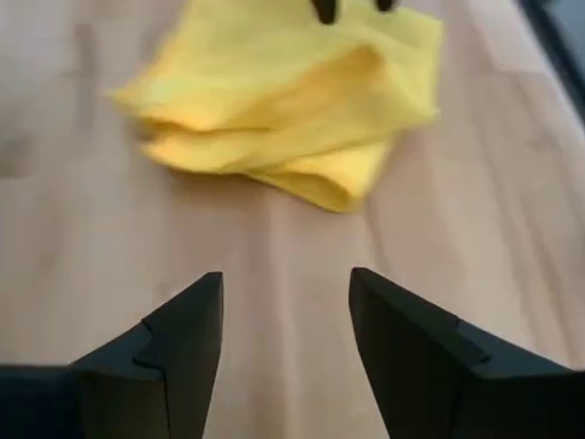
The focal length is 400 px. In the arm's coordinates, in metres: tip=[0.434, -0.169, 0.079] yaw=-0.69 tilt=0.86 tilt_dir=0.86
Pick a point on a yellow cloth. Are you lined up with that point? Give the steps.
Yellow cloth: at (276, 97)
Going straight down, the gripper lands at: (273, 349)
Error right in the picture: about 0.003 m
Error up in the picture: about 0.119 m
Picture right, in the arm's axes = (cos(yaw), sin(yaw)) = (cos(-0.69), sin(-0.69)) = (0.771, -0.637)
Picture up, in the arm's axes = (-sin(yaw), cos(yaw)) = (0.637, 0.771)
Move = error right * picture right + error up * picture up = 0.003 * (0.771, -0.637) + 0.119 * (0.637, 0.771) = (0.078, 0.090) m
Goal = tip + move = (0.434, -0.169) + (0.078, 0.090) = (0.512, -0.079) m
Distance to move = sqrt(0.078^2 + 0.090^2) = 0.119 m
Lined up (within 0.02 m)? 0.119 >= 0.02, so no
